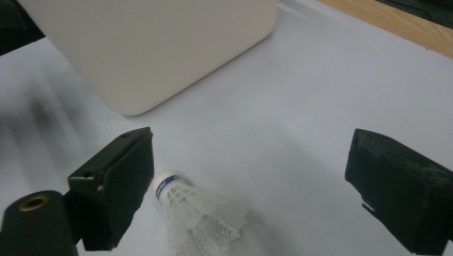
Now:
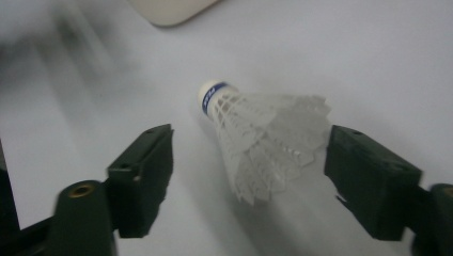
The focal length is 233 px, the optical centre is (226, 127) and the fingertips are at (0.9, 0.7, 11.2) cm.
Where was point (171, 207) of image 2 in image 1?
out of view
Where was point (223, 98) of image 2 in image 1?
[176, 188]
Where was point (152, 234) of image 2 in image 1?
out of view
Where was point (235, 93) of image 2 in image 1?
[182, 186]
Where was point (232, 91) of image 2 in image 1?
[183, 183]
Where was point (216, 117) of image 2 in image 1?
[167, 204]
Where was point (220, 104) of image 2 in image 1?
[173, 192]
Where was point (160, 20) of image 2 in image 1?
[127, 113]
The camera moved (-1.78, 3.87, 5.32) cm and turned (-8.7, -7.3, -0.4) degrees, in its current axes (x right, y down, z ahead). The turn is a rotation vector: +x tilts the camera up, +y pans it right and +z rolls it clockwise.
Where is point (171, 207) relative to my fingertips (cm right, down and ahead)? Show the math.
In image 1: out of view, so can't triangulate
Estimated depth ≈ 14.5 cm
Right of the camera = (x - centre x) · depth / focal length = (171 - 226) · 14.5 / 233 = -3.4 cm
Down from the camera = (y - centre y) · depth / focal length = (207 - 127) · 14.5 / 233 = 5.0 cm
Offset = (right, down, depth) - fingertips = (-3.4, 5.0, 14.5) - (0.9, 0.7, 11.2) = (-4.3, 4.3, 3.3) cm
Is that point where the fingertips would close? no
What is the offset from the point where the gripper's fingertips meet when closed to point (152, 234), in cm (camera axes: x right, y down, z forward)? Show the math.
In image 1: out of view, so can't triangulate
Estimated depth ≈ 14.1 cm
Right of the camera = (x - centre x) · depth / focal length = (152 - 226) · 14.1 / 233 = -4.5 cm
Down from the camera = (y - centre y) · depth / focal length = (234 - 127) · 14.1 / 233 = 6.5 cm
Offset = (right, down, depth) - fingertips = (-4.5, 6.5, 14.1) - (0.9, 0.7, 11.2) = (-5.4, 5.8, 2.9) cm
Is that point where the fingertips would close? no
